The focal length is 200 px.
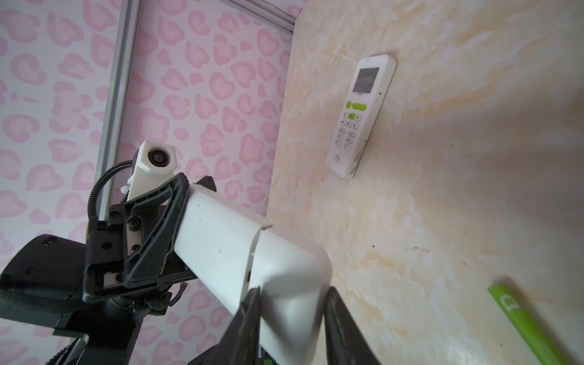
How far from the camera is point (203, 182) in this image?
16.3 cm

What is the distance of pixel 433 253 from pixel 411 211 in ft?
0.124

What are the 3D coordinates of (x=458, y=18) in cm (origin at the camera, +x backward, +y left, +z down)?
(-17.6, -14.4, -13.3)

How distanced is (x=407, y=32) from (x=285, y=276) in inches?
10.50

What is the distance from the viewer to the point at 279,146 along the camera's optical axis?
1.801 ft

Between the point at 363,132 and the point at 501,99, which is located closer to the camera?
the point at 501,99

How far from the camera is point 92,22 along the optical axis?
47.6 cm

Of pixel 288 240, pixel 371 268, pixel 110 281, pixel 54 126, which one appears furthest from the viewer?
pixel 54 126

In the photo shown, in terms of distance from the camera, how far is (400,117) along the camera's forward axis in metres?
0.215

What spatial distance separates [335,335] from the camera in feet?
0.231

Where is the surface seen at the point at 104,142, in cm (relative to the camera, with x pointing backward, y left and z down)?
(-46.6, 42.4, -8.6)

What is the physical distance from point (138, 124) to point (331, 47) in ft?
1.628

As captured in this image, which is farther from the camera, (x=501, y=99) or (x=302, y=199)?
(x=302, y=199)

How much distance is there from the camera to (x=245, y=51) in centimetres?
61.1

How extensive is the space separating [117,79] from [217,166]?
0.289m

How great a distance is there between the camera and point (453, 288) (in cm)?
15.2

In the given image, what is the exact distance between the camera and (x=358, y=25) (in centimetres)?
30.7

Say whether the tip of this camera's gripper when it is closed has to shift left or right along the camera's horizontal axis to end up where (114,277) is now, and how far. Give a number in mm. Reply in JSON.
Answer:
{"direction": "left", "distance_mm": 137}

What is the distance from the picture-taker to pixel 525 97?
0.430ft

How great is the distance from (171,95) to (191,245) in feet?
1.784

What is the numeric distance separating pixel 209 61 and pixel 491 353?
2.329 ft

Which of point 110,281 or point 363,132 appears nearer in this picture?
point 110,281

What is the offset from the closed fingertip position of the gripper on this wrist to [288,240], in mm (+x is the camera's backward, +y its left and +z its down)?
(-4, 0, -25)

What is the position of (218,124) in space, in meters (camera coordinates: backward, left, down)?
(-0.597, 0.210, -0.160)

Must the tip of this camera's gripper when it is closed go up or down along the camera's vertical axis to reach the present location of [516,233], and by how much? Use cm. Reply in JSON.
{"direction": "up", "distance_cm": 2.2}

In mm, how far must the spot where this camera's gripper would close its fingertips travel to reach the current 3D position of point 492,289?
131

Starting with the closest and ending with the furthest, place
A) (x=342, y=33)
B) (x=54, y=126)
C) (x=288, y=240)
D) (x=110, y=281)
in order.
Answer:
(x=288, y=240)
(x=110, y=281)
(x=342, y=33)
(x=54, y=126)
